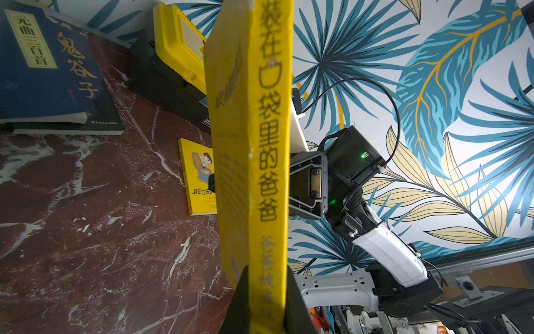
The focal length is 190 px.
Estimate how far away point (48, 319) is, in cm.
23.0
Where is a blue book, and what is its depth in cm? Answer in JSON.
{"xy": [47, 81], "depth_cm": 28.9}
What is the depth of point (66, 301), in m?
0.247
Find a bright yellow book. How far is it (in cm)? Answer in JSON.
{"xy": [197, 154], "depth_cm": 57.3}
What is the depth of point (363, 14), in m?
0.599
